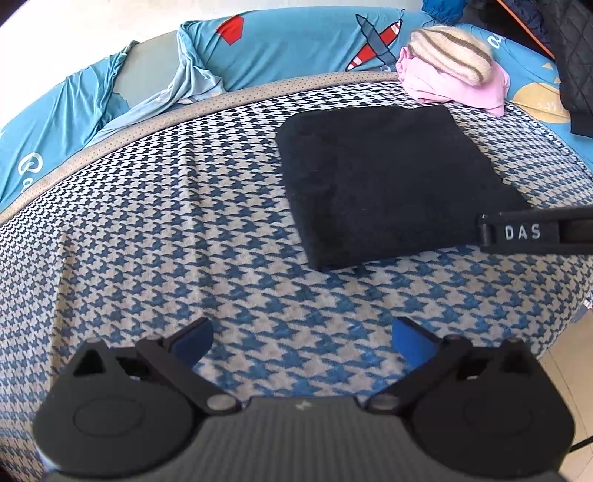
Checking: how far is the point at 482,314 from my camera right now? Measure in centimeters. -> Its depth is about 19.2 centimeters.
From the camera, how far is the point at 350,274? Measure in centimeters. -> Estimated at 22.2 centimeters.
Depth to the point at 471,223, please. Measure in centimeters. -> Around 21.5 centimeters.
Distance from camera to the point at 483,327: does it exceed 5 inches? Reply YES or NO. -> YES
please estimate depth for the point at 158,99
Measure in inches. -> It's 15.0 inches away.
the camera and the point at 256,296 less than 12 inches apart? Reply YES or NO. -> YES
